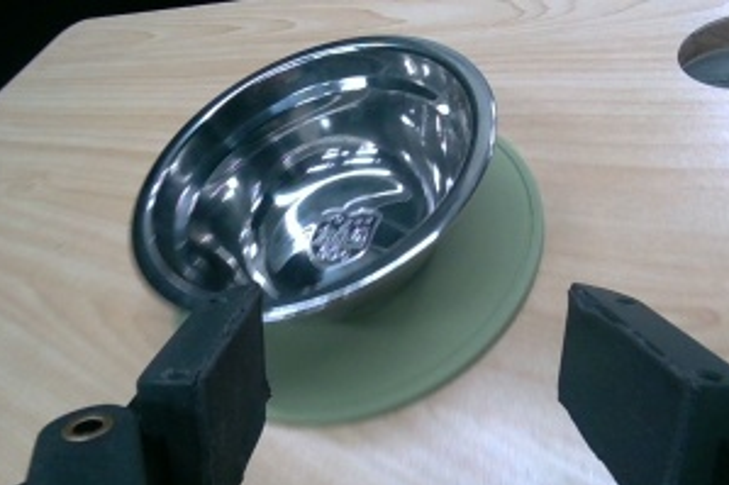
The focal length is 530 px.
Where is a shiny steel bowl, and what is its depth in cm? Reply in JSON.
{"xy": [308, 188], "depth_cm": 23.6}
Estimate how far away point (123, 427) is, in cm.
6.6
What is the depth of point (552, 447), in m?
0.15
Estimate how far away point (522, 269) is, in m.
0.19
